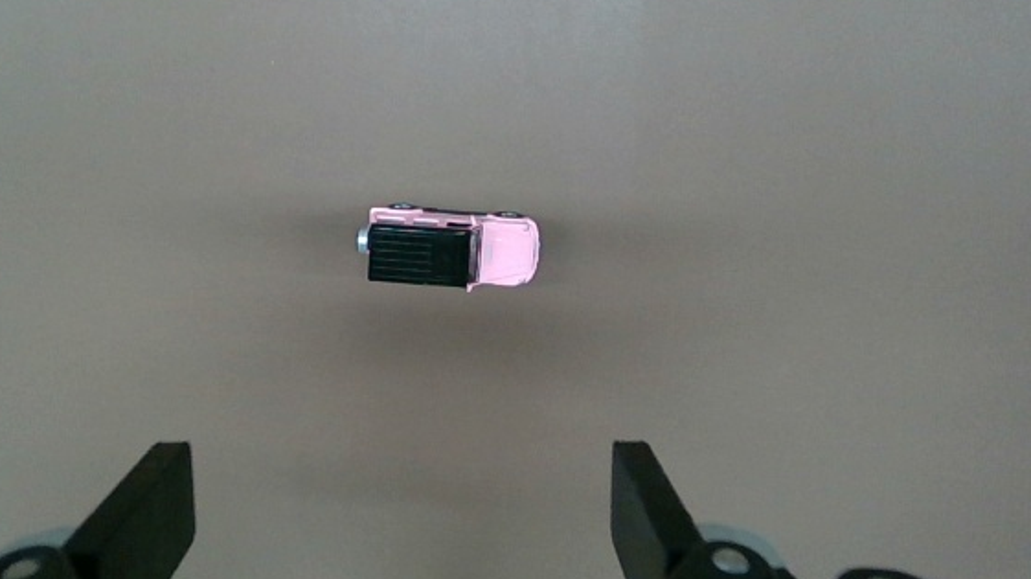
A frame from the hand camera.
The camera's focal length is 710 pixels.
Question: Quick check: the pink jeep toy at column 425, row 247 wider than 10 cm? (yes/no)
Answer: no

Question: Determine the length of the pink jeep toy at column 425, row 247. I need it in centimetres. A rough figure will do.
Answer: 13 cm

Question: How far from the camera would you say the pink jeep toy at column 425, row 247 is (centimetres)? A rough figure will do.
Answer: 49 cm

